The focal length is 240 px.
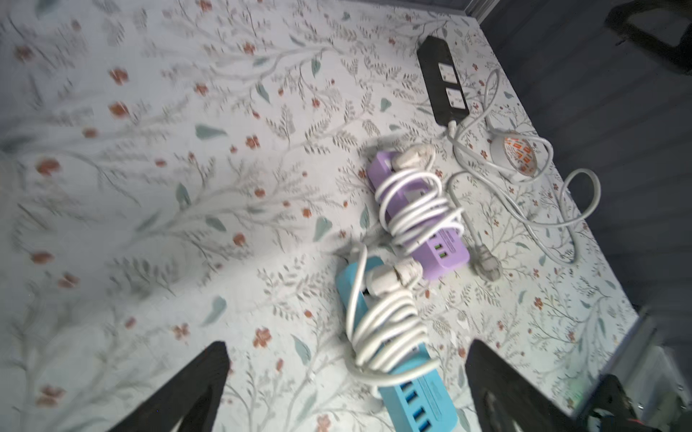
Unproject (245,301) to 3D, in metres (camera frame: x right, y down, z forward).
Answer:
(-0.097, 0.078, 0.235)

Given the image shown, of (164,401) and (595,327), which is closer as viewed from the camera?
(164,401)

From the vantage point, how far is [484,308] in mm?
342

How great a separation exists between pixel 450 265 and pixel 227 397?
23.5 centimetres

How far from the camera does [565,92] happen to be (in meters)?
0.518

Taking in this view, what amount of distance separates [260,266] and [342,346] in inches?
4.61

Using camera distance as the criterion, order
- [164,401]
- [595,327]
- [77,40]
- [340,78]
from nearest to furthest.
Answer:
[164,401] < [77,40] < [340,78] < [595,327]

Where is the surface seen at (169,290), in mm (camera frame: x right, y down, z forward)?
(-156, 63, 216)

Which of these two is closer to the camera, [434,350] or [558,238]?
[434,350]

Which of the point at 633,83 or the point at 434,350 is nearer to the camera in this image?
the point at 434,350

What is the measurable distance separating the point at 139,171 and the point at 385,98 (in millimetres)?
335

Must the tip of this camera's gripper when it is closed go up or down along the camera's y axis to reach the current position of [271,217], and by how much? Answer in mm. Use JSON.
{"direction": "up", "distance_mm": 48}

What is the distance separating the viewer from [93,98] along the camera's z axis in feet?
0.778

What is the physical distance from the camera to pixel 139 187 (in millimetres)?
229

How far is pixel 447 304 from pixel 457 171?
0.207 metres

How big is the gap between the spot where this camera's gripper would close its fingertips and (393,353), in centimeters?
13.7

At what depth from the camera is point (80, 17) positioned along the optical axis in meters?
0.254

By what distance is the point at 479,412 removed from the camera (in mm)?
83

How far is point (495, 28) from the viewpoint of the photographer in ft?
1.964

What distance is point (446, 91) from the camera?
40.8cm

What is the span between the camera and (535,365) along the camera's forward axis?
1.135 feet

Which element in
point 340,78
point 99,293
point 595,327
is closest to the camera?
point 99,293

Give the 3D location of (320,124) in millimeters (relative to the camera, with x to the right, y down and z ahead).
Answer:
(-34, -115, 328)

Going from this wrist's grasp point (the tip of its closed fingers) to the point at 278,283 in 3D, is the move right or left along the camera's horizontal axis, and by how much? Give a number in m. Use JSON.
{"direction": "left", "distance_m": 0.069}

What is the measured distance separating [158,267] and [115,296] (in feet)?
0.114

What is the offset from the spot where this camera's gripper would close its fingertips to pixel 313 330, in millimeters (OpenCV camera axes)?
(-33, 60, 154)

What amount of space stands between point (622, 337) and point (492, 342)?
1.058 feet
